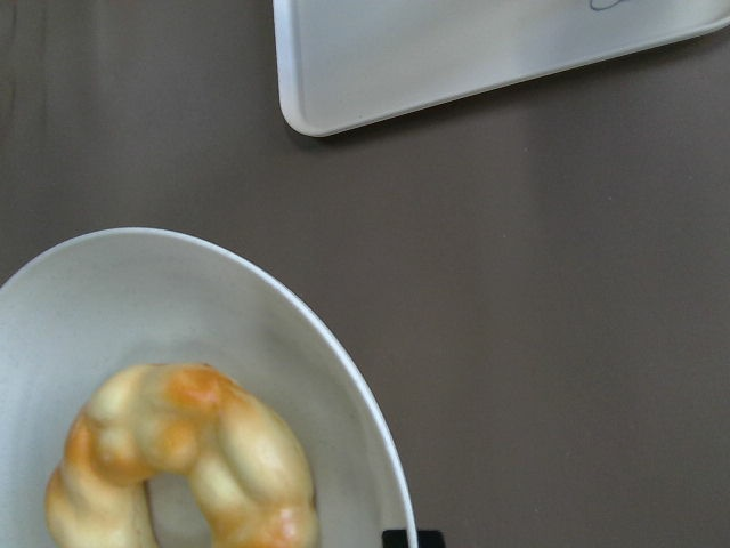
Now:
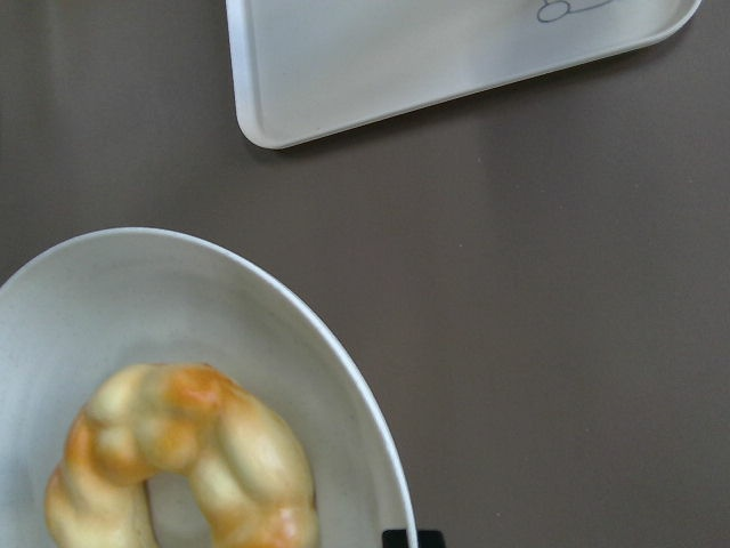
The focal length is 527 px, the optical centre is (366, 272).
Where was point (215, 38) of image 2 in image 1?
[260, 26]
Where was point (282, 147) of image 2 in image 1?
[322, 135]
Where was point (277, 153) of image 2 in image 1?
[318, 141]
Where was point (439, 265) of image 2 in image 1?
[480, 255]
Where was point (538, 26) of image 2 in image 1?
[591, 14]
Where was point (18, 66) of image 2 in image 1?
[67, 54]
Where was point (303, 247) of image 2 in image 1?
[342, 234]
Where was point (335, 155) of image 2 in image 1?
[377, 143]
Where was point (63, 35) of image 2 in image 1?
[111, 24]
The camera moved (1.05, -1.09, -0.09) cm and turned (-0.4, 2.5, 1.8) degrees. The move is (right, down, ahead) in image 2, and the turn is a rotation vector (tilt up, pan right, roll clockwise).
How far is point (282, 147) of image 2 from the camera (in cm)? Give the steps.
Match in image 1: (322, 135)
Lens distortion: small
Corrected for the turn = (322, 135) rotated by (0.4, -2.5, -1.8) degrees = (294, 132)
Disparity in y = 132 - 147 = -15 px
Pixels from centre = 132 - 272 = -140 px
Depth = (focal length · move down - pixels from centre · move ahead) / disparity = (527 · (-1.09) - (-140) · (-0.09)) / (-15) = (-574.43 - 12.6) / (-15) = -587.03 / (-15) = 39.1 cm
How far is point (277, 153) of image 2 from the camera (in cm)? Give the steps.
Match in image 1: (318, 141)
Lens distortion: small
Corrected for the turn = (318, 141) rotated by (0.4, -2.5, -1.8) degrees = (290, 138)
Disparity in y = 138 - 153 = -15 px
Pixels from centre = 138 - 272 = -134 px
Depth = (focal length · move down - pixels from centre · move ahead) / disparity = (527 · (-1.09) - (-134) · (-0.09)) / (-15) = (-574.43 - 12.06) / (-15) = -586.49 / (-15) = 39.1 cm
